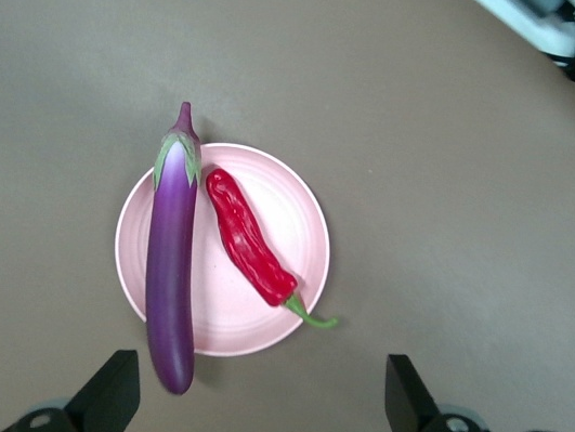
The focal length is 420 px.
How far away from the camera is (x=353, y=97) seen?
0.402 meters

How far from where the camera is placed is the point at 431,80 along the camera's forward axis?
1.315 feet

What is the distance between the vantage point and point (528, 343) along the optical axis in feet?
1.375

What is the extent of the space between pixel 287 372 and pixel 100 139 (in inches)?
11.63

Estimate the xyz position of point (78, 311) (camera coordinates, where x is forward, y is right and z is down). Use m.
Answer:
(0.417, -0.209, 0.095)

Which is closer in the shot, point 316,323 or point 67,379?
point 316,323

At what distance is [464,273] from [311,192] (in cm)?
17.2

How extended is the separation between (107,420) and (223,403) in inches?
12.84

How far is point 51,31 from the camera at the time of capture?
39.7 centimetres

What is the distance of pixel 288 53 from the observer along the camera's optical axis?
1.311 feet

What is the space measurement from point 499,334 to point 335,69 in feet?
1.014

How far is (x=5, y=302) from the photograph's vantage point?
0.416 meters

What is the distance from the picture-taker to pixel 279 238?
15.93 inches

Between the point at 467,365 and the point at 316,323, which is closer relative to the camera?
the point at 316,323

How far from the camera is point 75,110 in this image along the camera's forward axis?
403 mm

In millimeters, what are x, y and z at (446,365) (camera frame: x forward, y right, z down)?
(421, 161, 151)

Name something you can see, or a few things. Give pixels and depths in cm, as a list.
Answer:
- eggplant (172, 273): 35.5 cm
- plate (291, 220): 40.1 cm
- chili (248, 249): 37.9 cm
